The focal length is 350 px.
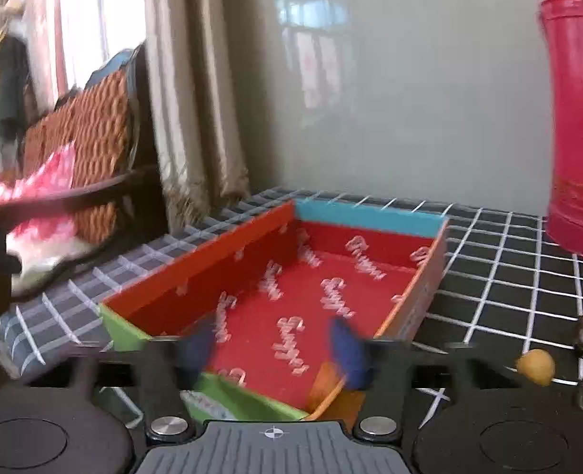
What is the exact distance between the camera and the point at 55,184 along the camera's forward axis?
3.291 ft

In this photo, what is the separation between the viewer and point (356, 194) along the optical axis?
0.596m

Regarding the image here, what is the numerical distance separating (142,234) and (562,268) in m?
0.807

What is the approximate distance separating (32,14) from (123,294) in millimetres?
2221

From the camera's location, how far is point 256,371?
0.734 feet

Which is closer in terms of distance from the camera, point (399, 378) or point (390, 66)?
point (399, 378)

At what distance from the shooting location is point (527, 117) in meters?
0.405

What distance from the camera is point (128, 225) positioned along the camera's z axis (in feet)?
2.594

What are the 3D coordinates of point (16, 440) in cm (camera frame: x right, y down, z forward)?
(-4.7, 3.5, 4.0)

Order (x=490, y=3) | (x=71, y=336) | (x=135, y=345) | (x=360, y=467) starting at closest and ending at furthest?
(x=360, y=467) → (x=135, y=345) → (x=71, y=336) → (x=490, y=3)

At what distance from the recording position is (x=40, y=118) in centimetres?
154.9

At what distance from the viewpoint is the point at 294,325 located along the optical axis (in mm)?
269

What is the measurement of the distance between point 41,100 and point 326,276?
2.037 metres

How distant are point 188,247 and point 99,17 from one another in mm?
1387

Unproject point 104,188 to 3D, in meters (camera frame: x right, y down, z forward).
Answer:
(-0.388, -0.103, 0.665)

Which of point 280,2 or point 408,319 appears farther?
point 280,2

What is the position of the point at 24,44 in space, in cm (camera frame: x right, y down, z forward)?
(-164.2, -120.9, 150.2)

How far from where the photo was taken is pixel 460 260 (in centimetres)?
34.2

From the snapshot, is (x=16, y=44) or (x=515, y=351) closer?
(x=515, y=351)

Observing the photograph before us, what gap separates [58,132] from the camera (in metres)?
1.167

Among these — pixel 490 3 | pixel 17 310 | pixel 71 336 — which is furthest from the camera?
pixel 490 3

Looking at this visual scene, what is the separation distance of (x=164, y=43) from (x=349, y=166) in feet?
1.424

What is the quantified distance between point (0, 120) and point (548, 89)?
244.0 cm
